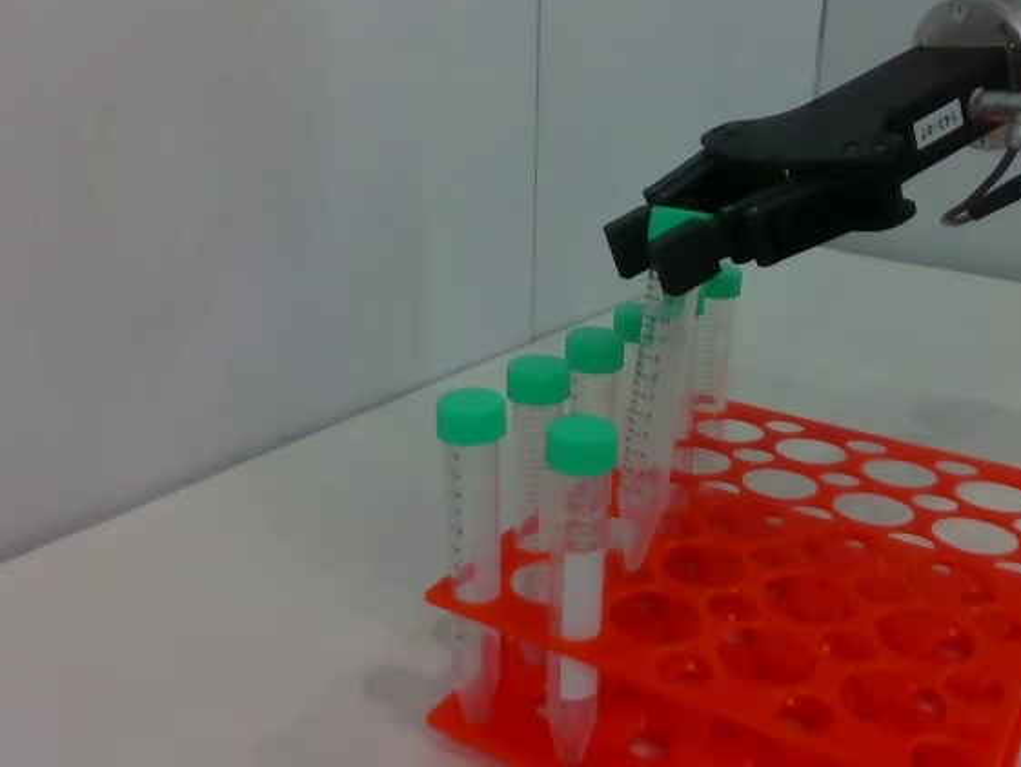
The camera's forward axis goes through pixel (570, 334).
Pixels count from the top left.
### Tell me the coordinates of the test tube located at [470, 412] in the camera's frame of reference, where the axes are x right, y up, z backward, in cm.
(-2.9, -2.3, -32.7)

